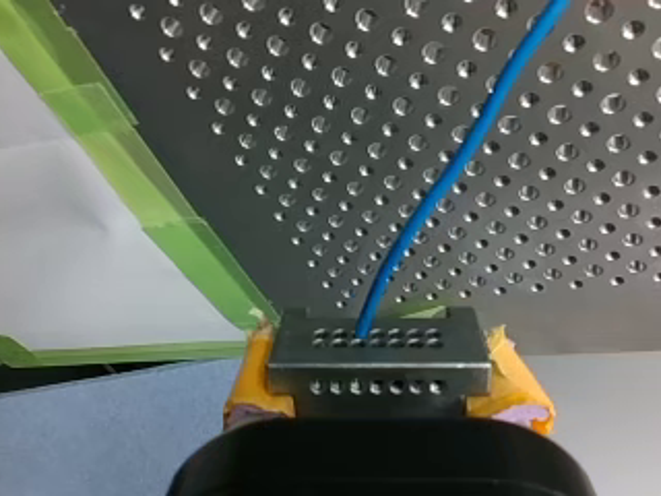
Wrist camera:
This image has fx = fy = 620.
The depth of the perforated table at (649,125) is 24.3 centimetres.
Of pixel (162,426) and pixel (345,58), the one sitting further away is pixel (162,426).
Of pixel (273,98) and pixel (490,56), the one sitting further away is pixel (273,98).
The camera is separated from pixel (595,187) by 27.3 centimetres.
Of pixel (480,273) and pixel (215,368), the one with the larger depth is pixel (215,368).
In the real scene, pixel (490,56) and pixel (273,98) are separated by 9.6 centimetres, point to point.
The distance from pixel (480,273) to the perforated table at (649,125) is 12.2 centimetres.
